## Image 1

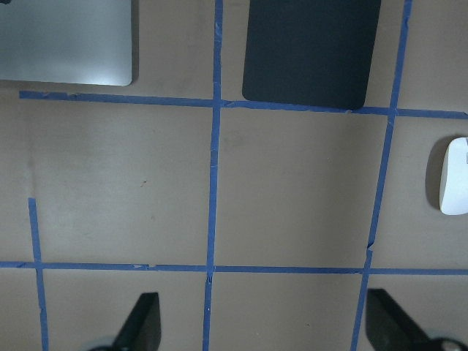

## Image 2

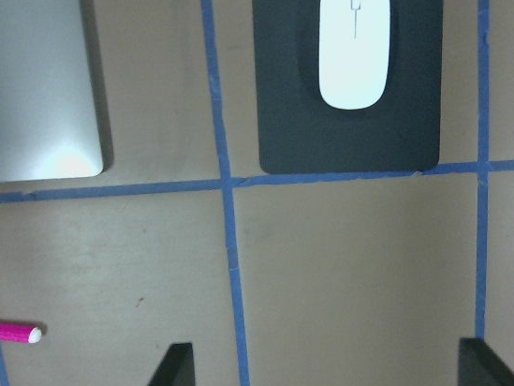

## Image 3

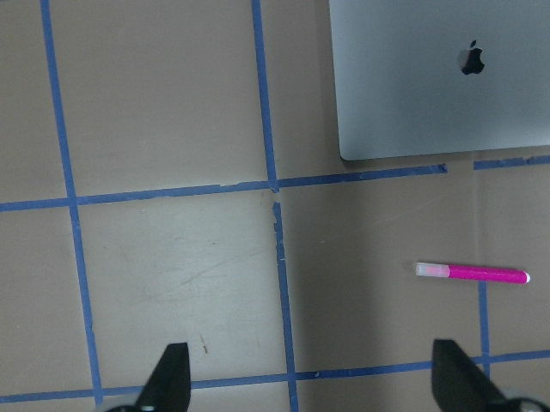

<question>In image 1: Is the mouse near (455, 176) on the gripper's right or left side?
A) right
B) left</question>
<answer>A</answer>
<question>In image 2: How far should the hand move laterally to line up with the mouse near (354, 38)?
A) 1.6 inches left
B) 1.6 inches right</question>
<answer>B</answer>
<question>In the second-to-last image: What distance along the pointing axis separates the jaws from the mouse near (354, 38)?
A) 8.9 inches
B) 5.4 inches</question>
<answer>A</answer>
